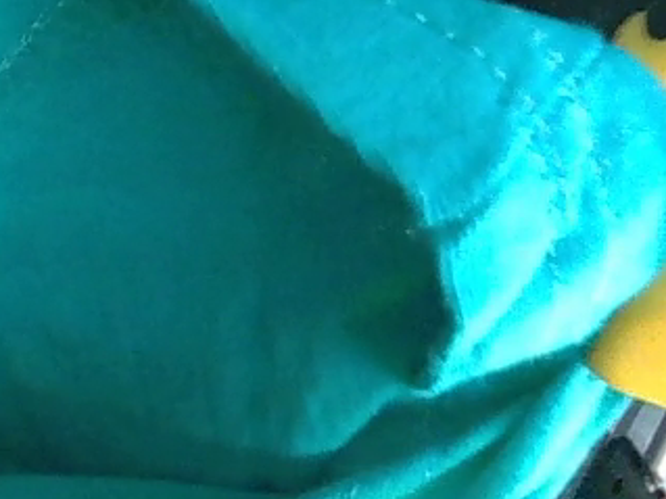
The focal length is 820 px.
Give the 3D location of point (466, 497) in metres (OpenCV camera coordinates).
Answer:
(0.017, 0.031, 0.104)

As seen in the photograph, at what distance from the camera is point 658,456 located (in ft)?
1.958

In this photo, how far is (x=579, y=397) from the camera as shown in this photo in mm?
101

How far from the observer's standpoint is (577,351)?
0.317 ft

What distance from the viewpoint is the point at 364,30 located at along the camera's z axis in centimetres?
7.3

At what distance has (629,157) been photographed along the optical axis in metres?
0.078

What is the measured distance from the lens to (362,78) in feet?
0.235

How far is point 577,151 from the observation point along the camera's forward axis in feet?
0.245

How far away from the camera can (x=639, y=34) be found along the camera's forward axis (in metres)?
0.109

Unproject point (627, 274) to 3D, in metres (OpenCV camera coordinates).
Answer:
(0.030, 0.003, 0.086)

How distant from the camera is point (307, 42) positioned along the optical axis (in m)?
0.073

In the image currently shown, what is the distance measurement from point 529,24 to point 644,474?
1.781 feet

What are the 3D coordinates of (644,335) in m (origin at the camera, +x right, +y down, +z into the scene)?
(0.034, 0.010, 0.093)
